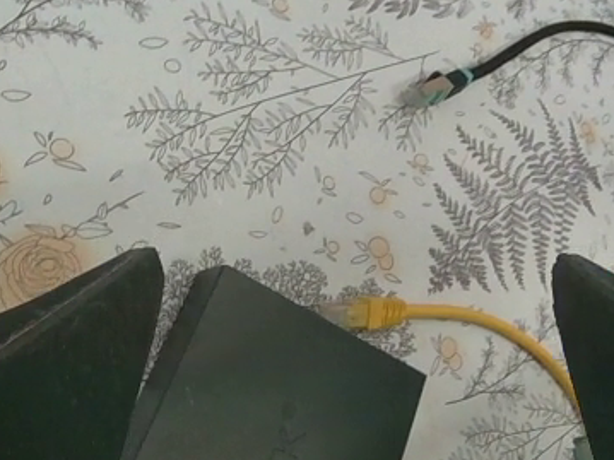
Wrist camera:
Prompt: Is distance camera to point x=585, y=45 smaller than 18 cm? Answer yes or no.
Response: no

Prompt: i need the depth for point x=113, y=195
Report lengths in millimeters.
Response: 248 mm

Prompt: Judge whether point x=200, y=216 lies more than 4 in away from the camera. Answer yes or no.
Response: yes

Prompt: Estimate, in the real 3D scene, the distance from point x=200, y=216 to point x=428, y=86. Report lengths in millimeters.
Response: 136 mm

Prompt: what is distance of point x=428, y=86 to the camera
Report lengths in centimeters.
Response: 32.6 cm

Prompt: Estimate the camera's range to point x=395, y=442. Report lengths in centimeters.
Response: 26.4 cm

